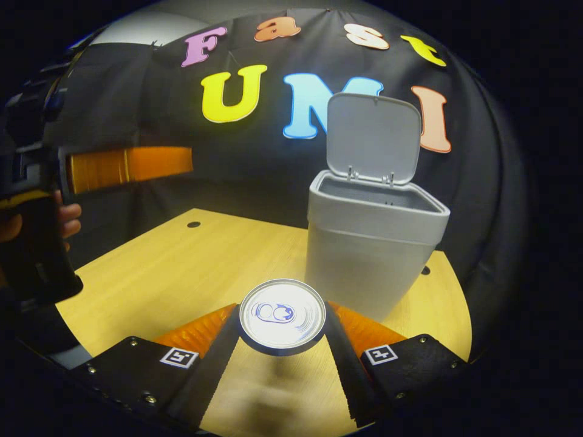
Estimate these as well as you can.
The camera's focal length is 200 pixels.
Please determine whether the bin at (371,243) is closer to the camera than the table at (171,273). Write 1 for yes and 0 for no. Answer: 1
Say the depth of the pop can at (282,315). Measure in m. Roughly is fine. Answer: 0.12 meters.
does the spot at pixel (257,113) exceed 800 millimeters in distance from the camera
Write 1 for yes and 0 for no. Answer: 0
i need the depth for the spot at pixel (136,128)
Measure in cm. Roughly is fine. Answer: 56 centimeters.
